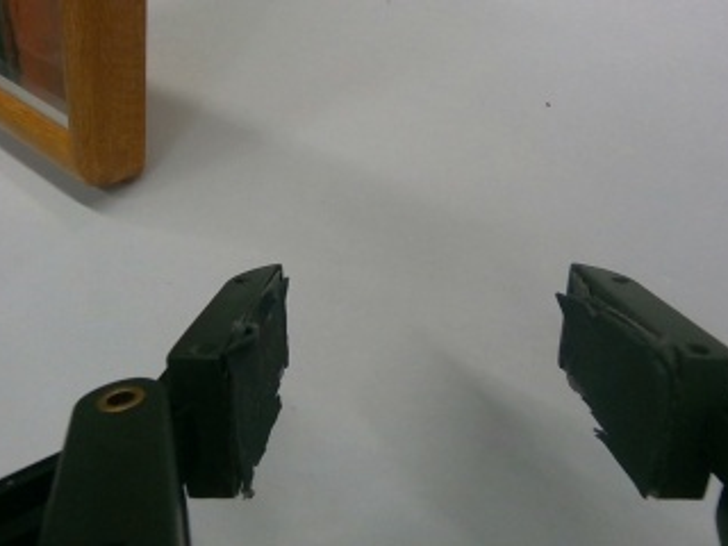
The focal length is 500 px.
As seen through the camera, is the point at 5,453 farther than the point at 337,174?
No

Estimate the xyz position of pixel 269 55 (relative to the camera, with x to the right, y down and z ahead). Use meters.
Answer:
(-0.043, -0.099, 0.227)

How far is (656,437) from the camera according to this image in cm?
6.8

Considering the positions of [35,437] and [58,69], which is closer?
[35,437]

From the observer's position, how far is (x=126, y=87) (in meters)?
0.16

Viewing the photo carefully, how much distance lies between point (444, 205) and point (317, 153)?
0.05 m

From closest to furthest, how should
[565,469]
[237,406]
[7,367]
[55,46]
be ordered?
[237,406]
[565,469]
[7,367]
[55,46]

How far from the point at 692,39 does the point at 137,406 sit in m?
0.27

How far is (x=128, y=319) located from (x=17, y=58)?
108 mm

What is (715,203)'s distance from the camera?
0.540 feet

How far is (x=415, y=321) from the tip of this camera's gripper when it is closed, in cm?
3.2

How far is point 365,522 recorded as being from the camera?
113 mm

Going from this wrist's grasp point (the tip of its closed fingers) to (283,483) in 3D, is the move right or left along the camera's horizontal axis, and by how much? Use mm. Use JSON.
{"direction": "left", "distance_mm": 33}

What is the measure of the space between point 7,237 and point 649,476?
0.20 meters

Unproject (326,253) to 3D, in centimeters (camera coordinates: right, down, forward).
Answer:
(-1.2, -0.6, 15.9)

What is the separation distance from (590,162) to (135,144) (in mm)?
163

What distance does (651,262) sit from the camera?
0.497ft

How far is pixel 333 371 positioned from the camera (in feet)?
0.45

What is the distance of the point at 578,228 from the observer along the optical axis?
6.33 inches

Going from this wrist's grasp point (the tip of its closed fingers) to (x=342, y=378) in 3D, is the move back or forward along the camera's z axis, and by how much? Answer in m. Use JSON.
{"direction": "forward", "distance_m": 0.022}

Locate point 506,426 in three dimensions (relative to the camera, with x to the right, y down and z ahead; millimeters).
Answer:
(36, 39, 124)

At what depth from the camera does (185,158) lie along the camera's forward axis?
0.19m

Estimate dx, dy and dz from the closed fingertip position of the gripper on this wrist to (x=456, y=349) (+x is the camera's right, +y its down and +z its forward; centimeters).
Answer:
(1.3, 1.5, 2.6)

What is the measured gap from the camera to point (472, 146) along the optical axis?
18.6 centimetres

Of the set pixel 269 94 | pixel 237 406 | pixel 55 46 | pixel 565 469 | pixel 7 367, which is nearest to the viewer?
pixel 237 406

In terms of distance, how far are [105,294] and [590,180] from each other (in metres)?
0.17

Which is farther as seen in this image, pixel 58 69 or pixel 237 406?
pixel 58 69
